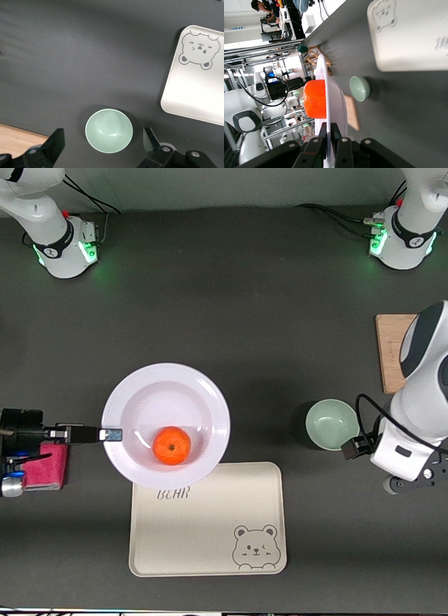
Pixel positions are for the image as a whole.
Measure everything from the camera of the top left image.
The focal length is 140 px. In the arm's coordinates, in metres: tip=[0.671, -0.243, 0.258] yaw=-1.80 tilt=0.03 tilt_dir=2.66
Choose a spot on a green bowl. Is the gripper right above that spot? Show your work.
Green bowl: at (109, 130)
Going straight down, the gripper lands at: (110, 95)
Gap right in the picture ≈ -0.007 m
Gap up in the picture ≈ -0.110 m
Picture right, in the arm's axes = (cos(yaw), sin(yaw)) = (cos(-1.80), sin(-1.80)) = (-0.227, -0.974)
Picture up, in the arm's axes = (-sin(yaw), cos(yaw)) = (0.974, -0.227)
Move = gap right * picture right + gap up * picture up = -0.007 * (-0.227, -0.974) + (-0.110) * (0.974, -0.227) = (-0.106, 0.032) m
Target = tip + move = (0.671, -0.243) + (-0.106, 0.032) = (0.565, -0.211) m
Distance to move = sqrt((-0.106)^2 + 0.032^2) = 0.111 m
Lined up (within 0.02 m)? 0.111 >= 0.02, so no
